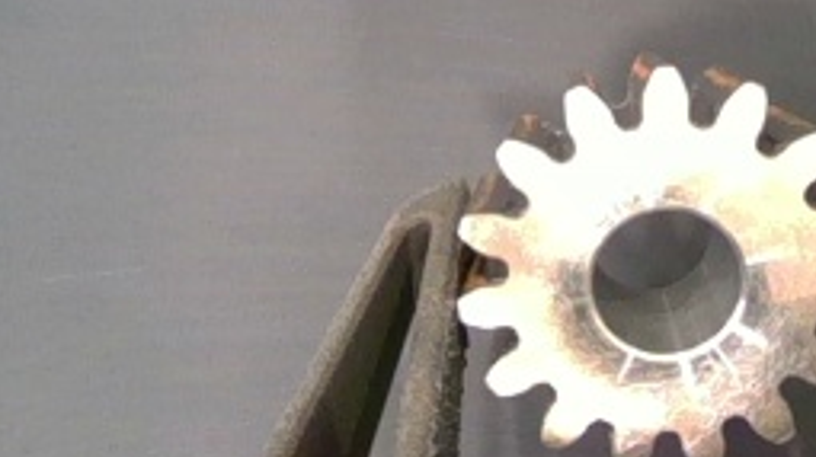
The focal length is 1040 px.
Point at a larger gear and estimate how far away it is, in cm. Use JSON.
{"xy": [619, 321], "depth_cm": 10.8}
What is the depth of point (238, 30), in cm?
16.7
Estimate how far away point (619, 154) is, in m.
0.100
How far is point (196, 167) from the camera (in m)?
0.171
